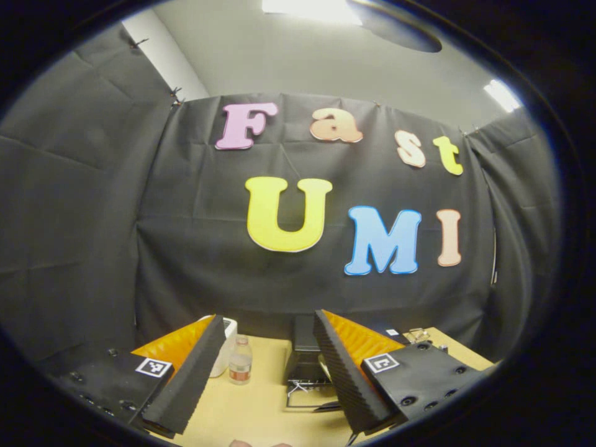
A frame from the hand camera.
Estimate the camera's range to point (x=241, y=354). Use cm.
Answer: Maybe 38.7 cm.
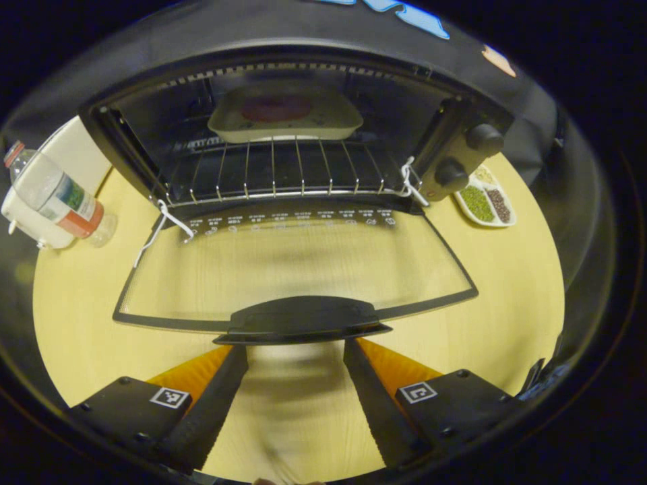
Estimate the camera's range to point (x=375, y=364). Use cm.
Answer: Maybe 10.1 cm.
